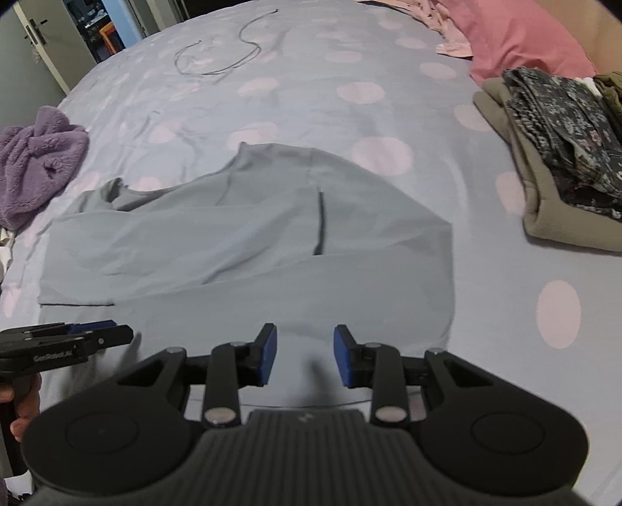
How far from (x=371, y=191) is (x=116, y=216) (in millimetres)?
327

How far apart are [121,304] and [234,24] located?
0.922 m

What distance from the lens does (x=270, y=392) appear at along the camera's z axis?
0.227 meters

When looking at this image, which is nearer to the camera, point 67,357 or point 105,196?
point 67,357

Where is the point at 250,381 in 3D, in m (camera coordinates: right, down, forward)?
(-0.019, 0.040, 0.093)

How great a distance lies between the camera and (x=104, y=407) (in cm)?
5.1

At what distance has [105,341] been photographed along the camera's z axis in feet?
0.697

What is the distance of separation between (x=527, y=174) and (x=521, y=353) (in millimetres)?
202

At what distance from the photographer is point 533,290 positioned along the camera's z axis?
8.88 inches

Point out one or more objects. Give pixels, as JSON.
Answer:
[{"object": "purple fleece", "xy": [35, 160]}]

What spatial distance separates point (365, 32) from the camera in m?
0.524

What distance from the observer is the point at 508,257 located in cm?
24.6

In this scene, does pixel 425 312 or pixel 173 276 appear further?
pixel 173 276

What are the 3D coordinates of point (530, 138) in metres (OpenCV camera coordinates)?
(0.256, -0.143, 0.236)

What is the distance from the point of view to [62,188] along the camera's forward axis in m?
0.421

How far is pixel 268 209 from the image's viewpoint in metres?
0.310

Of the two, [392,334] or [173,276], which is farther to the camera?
[173,276]

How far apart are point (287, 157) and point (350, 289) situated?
0.561 ft
